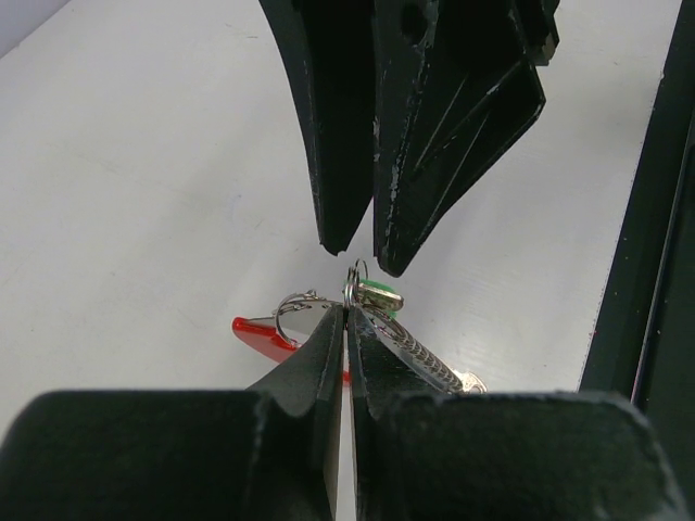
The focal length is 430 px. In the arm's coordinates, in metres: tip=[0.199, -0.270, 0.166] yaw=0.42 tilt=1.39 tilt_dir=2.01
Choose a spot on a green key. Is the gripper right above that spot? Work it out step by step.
Green key: at (380, 294)
Going straight down, the gripper lands at: (372, 404)
Gap right in the picture ≈ 0.012 m
Gap up in the picture ≈ 0.015 m
Picture right, in the arm's axes = (cos(yaw), sin(yaw)) = (cos(0.42), sin(0.42)) = (0.913, 0.408)
Picture up, in the arm's axes = (-sin(yaw), cos(yaw)) = (-0.408, 0.913)
Move = gap right * picture right + gap up * picture up = 0.012 * (0.913, 0.408) + 0.015 * (-0.408, 0.913) = (0.005, 0.019) m
Target = tip + move = (0.199, -0.270) + (0.005, 0.019) = (0.204, -0.251) m
Length of the move = sqrt(0.005^2 + 0.019^2) = 0.01965 m
Lined up (within 0.02 m)? 0.01965 < 0.02, so yes
